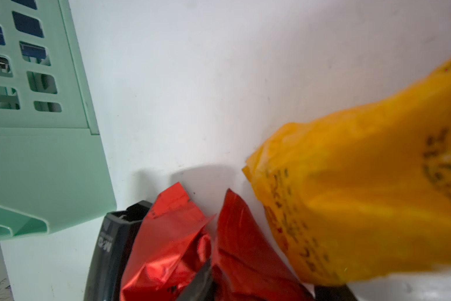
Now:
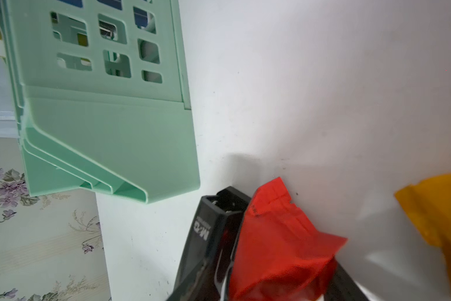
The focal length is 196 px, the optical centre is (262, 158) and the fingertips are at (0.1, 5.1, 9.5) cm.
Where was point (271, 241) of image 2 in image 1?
[159, 234]
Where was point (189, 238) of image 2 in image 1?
[94, 254]
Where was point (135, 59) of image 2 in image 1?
[24, 90]
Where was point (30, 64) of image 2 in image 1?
out of view
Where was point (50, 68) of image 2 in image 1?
out of view
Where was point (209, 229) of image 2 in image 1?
[111, 241]
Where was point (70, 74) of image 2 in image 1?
out of view
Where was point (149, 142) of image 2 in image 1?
[49, 171]
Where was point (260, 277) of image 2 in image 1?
[145, 265]
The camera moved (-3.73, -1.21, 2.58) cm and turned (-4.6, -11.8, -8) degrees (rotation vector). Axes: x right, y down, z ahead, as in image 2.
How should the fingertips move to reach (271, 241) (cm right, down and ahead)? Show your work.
Match in image 1: (159, 234)
Lens distortion: small
With the camera's turn undone = (159, 234) rotated by (4.6, 11.8, 8) degrees = (200, 200)
Parallax in x = 200 − 271 = -71 px
Pixels from centre = 200 − 262 = -62 px
Depth = (focal length × move right − pixels from centre × move ahead) ÷ parallax = (196 × (-3.73) − (-62) × 2.58) ÷ (-71) = (-731.08 − (-159.96)) ÷ (-71) = -571.12 ÷ (-71) = 8.0 cm
Right of the camera ≈ 0.4 cm
Down from the camera ≈ 3.2 cm
From the fingertips = (right, down, depth) − fingertips = (0.4, 3.2, 8.0) − (0.1, 5.1, 9.5) = (0.3, -1.9, -1.5) cm
Between the fingers? no
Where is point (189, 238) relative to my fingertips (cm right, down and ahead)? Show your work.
Match in image 1: (94, 254)
Lens distortion: small
With the camera's turn undone = (94, 254) rotated by (4.6, 11.8, 8) degrees = (149, 206)
Parallax in x = 149 − 189 = -40 px
Pixels from centre = 149 − 262 = -113 px
Depth = (focal length × move right − pixels from centre × move ahead) ÷ parallax = (196 × (-3.73) − (-113) × 2.58) ÷ (-40) = (-731.08 − (-291.54)) ÷ (-40) = -439.54 ÷ (-40) = 11.0 cm
Right of the camera ≈ -4.1 cm
Down from the camera ≈ 4.2 cm
From the fingertips = (right, down, depth) − fingertips = (-4.1, 4.2, 11.0) − (0.1, 5.1, 9.5) = (-4.2, -0.9, 1.5) cm
Between the fingers? no
